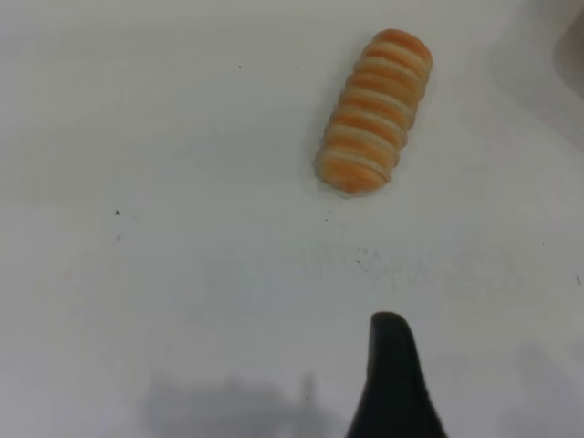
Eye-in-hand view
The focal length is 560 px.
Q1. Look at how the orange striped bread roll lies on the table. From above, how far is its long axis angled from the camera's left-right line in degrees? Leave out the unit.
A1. 67

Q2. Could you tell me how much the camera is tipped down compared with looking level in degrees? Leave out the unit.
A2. 72

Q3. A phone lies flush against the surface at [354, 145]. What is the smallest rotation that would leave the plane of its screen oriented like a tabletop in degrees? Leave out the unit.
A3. 13

